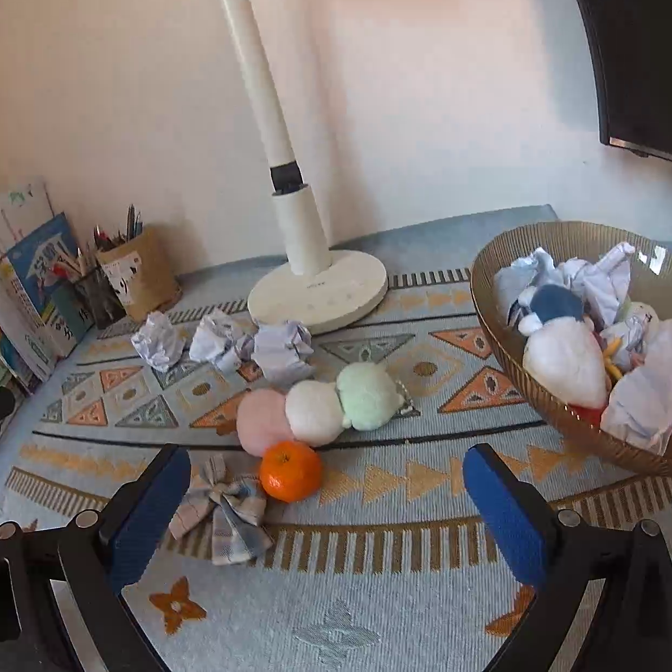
Query: Locate a pink-white-green plush and estimate the distance from the camera (centimeters).
Result: (321, 407), 21.7 centimetres
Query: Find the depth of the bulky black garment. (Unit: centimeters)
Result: This image doesn't seem to have a bulky black garment in it.
Query: Give the pixel coordinates of the plaid cloth bow.
Result: (224, 510)
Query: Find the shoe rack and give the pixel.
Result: There isn't a shoe rack in this view.
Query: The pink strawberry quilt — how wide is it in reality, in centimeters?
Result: I can't answer that: there isn't a pink strawberry quilt in the photo.
